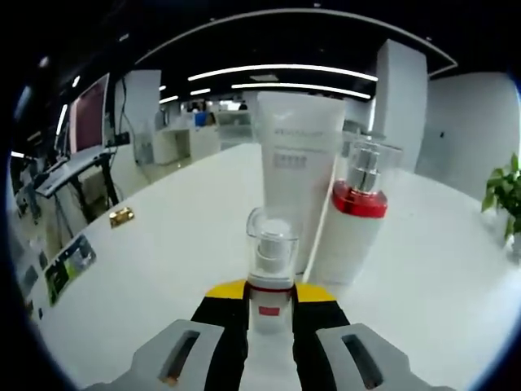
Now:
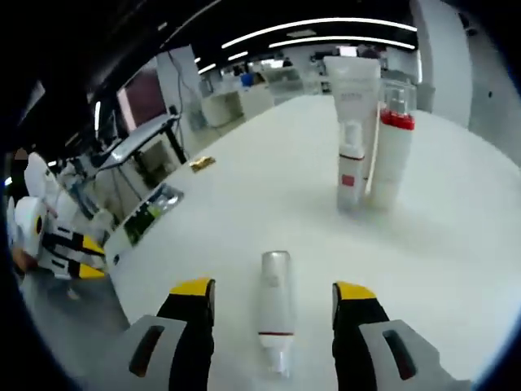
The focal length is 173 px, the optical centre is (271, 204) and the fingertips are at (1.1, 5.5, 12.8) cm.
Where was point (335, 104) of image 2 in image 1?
[264, 170]
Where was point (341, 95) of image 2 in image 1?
[274, 157]
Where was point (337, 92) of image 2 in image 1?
[269, 151]
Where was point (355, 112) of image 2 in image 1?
[294, 185]
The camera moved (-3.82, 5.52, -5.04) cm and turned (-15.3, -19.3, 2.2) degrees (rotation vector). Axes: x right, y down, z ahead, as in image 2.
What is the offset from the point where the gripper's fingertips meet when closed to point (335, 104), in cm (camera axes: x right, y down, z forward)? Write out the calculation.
Same point in image 1: (264, 170)
Lens distortion: too large to triangulate
Estimated depth ≈ 15.9 cm
Right of the camera ≈ 7.1 cm
Down from the camera ≈ -11.0 cm
From the fingertips = (right, down, depth) − fingertips = (7.1, -11.0, 15.9) − (1.1, 5.5, 12.8) = (6.0, -16.5, 3.1) cm
Is that point where the fingertips would close? no
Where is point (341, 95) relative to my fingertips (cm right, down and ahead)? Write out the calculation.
Same point in image 1: (274, 157)
Lens distortion: too large to triangulate
Estimated depth ≈ 14.5 cm
Right of the camera ≈ 7.4 cm
Down from the camera ≈ -11.4 cm
From the fingertips = (right, down, depth) − fingertips = (7.4, -11.4, 14.5) − (1.1, 5.5, 12.8) = (6.3, -16.9, 1.7) cm
Is that point where the fingertips would close? no
